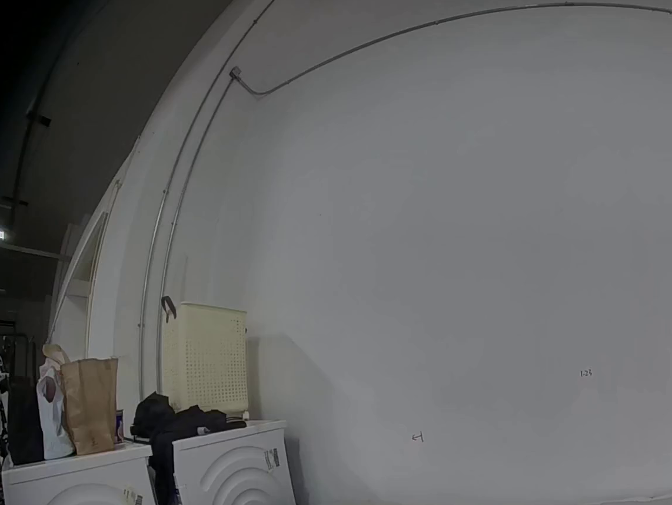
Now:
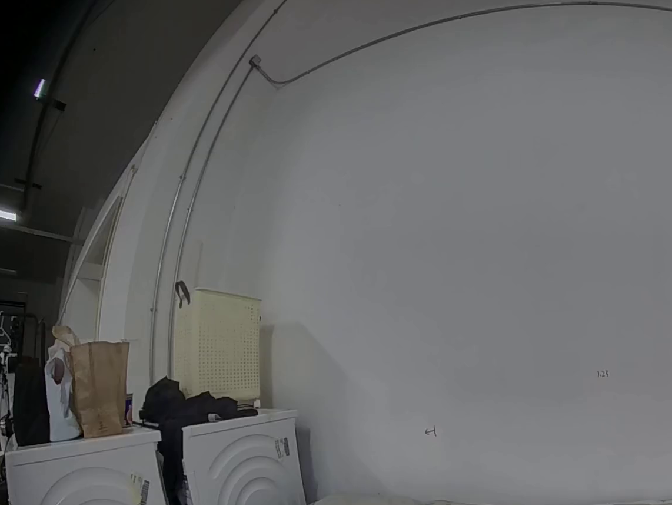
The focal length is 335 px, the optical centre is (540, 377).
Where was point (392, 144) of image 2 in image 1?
[371, 151]
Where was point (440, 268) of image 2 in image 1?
[421, 274]
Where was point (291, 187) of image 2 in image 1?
[273, 198]
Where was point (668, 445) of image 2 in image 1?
[654, 442]
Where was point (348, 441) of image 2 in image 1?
[337, 450]
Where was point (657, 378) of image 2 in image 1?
[641, 375]
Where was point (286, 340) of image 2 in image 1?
[272, 351]
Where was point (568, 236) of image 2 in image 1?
[547, 237]
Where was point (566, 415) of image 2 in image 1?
[552, 416]
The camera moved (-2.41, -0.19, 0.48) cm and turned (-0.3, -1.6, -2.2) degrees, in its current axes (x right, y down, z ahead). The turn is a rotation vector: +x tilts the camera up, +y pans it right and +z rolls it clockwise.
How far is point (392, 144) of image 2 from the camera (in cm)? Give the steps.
Same point in image 1: (371, 151)
Lens distortion: too large to triangulate
Estimated depth ≈ 122.5 cm
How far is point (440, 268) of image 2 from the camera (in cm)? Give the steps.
Same point in image 1: (421, 274)
Lens distortion: too large to triangulate
Estimated depth ≈ 121.0 cm
